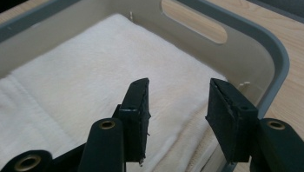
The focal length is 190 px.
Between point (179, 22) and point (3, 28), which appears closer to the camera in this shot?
point (3, 28)

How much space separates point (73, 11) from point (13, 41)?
58 mm

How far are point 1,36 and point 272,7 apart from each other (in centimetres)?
148.6

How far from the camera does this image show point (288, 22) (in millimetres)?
278

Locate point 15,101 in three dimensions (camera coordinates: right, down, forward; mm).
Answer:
(-96, 11, 138)

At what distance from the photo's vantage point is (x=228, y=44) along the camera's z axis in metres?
0.169

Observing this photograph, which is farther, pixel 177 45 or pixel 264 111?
pixel 177 45

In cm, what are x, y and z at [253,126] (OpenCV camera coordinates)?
(3.9, 1.5, 7.0)

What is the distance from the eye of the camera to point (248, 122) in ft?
0.229

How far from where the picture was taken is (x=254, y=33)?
0.481 feet

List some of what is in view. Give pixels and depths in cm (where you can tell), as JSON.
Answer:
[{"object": "folded white towel", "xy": [87, 85]}, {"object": "grey plastic bin", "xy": [278, 60], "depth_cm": 13.2}]

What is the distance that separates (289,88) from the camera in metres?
0.214

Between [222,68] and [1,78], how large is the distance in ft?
0.672

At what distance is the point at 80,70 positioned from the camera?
0.522 ft

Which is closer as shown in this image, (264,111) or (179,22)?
(264,111)

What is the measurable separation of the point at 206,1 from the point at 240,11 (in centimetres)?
16.6

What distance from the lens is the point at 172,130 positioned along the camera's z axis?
16.0 cm

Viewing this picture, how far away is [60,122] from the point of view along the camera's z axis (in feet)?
0.446
